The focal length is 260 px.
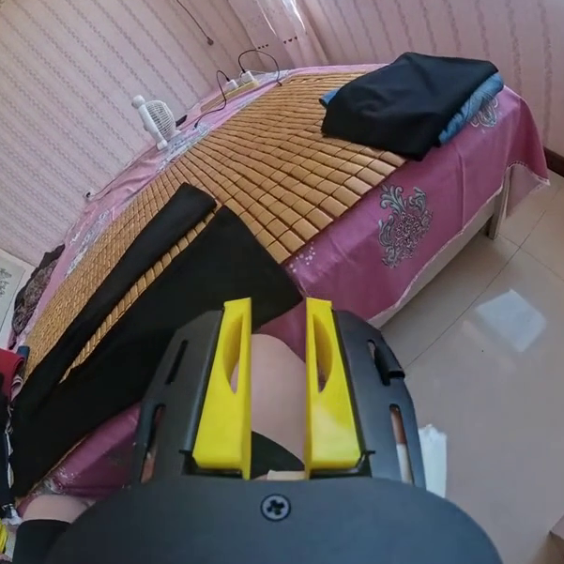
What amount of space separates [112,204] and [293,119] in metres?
1.107

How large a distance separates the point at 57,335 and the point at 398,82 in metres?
1.203

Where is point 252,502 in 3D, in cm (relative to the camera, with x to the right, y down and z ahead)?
(-0.6, 4.4, 4.2)

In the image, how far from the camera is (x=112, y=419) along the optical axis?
398mm

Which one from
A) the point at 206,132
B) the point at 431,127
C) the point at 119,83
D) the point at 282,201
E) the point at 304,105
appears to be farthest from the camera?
the point at 119,83

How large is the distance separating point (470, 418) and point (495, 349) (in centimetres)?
20.7

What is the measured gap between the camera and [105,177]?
183.1 cm

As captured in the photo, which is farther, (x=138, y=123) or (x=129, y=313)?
(x=138, y=123)

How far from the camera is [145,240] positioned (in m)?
0.647

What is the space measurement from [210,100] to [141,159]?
61.0cm

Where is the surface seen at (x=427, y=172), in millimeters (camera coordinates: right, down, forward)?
(234, -179, 372)

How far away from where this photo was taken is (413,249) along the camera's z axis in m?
0.464

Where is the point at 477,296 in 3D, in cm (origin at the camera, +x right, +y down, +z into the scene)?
(61.1, 3.5, 69.8)

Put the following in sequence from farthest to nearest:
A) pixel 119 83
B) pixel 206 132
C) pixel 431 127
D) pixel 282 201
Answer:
pixel 119 83 → pixel 206 132 → pixel 282 201 → pixel 431 127

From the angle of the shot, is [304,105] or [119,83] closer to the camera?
[304,105]

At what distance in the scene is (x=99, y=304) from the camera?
1.976 ft

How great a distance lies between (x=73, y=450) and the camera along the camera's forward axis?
397mm

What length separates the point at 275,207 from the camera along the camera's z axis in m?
0.445

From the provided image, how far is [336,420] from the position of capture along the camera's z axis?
0.211 feet

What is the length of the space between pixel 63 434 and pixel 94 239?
93.5cm

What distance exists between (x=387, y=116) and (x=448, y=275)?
0.601m

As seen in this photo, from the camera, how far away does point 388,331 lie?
2.563 feet
